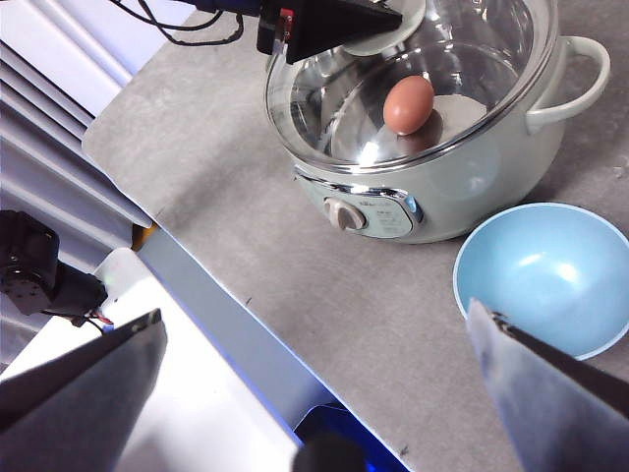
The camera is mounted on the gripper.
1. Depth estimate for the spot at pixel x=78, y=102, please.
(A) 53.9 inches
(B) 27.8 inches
A
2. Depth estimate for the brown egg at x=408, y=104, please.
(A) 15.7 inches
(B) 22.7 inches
A
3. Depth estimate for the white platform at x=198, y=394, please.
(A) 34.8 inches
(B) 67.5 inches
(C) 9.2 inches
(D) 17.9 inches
D
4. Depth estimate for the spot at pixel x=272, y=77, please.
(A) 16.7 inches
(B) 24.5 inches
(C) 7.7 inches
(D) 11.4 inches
A
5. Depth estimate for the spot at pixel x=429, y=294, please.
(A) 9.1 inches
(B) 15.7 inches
B
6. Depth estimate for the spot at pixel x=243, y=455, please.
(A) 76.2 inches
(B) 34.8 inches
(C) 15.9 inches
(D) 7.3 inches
C
